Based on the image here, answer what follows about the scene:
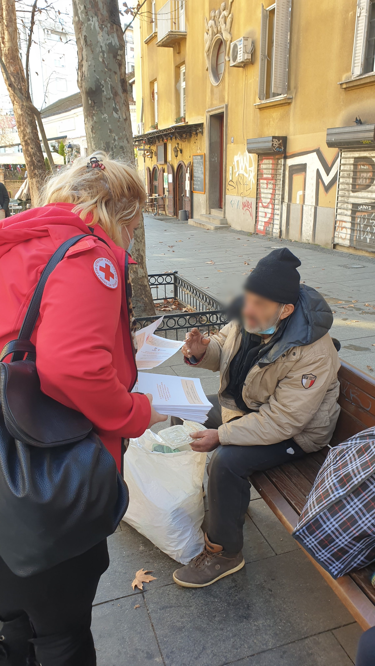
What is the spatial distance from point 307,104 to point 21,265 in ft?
40.2

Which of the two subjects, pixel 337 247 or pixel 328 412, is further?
pixel 337 247

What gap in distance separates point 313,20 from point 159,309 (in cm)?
881

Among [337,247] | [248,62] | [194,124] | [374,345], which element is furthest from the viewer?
[194,124]

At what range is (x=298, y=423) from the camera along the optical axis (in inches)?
85.8

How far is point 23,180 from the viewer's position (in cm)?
3297

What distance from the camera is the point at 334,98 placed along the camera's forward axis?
1065 centimetres

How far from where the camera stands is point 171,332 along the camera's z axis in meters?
5.82

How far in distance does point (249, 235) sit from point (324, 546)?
45.3ft

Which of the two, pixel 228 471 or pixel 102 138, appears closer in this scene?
pixel 228 471

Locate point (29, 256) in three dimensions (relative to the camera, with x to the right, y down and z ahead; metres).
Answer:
(-0.43, -0.21, 1.26)

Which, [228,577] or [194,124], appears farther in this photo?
[194,124]

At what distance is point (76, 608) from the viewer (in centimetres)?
143

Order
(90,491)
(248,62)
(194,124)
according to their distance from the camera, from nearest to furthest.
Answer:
(90,491) < (248,62) < (194,124)

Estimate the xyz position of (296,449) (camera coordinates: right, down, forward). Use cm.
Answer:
(54, 58, 231)

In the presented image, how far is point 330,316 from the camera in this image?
223 cm

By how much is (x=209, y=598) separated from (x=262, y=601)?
0.25m

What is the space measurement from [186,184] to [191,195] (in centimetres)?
65

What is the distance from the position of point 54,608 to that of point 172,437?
1.34 m

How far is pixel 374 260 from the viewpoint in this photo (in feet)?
33.0

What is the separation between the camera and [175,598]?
2193 mm

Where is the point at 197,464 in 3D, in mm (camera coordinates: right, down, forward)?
(55, 695, 2471)

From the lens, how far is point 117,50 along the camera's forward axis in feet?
16.6
